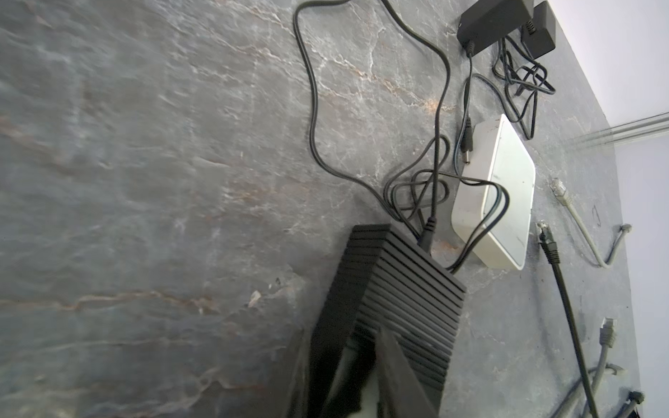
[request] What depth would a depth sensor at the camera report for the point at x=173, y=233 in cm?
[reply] 8.8 centimeters
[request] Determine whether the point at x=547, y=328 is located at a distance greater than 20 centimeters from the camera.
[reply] yes
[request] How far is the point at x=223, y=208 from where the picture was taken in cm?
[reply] 9.7 centimeters
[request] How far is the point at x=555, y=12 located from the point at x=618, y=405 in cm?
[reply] 61.0 centimeters
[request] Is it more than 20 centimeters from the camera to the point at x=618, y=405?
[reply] yes
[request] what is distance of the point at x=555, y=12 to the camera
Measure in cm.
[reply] 42.2 centimeters
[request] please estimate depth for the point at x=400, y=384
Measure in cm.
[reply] 6.6 centimeters
